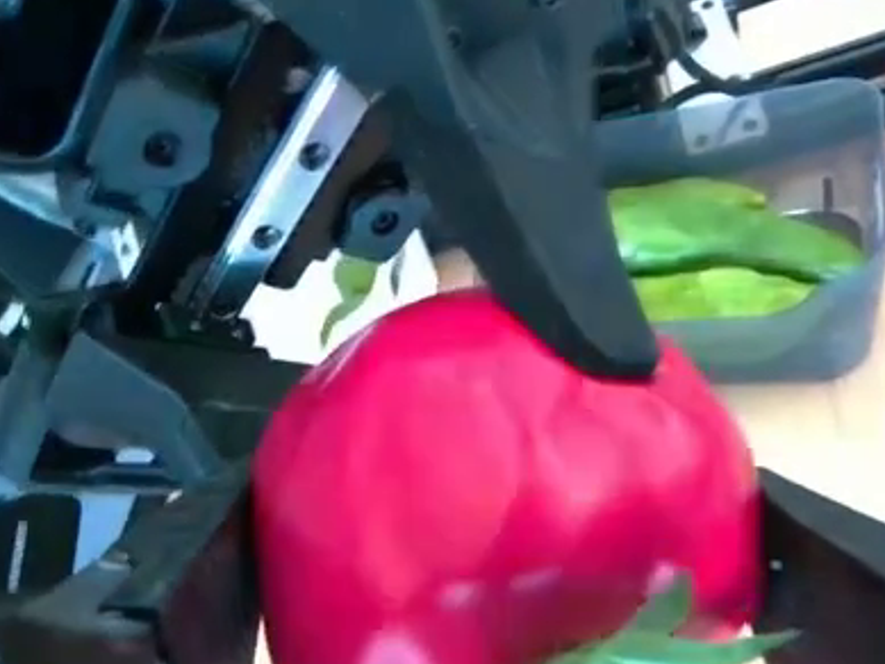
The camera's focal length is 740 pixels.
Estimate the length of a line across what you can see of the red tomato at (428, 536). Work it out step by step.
Actual size ≈ 6.5 cm
Edges: (267, 613), (718, 400)
Size in pixels = sqrt((718 - 267)^2 + (613 - 400)^2) = 499 px
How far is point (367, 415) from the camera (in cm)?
9.0
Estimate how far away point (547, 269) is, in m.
0.088
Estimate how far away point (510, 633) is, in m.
0.085
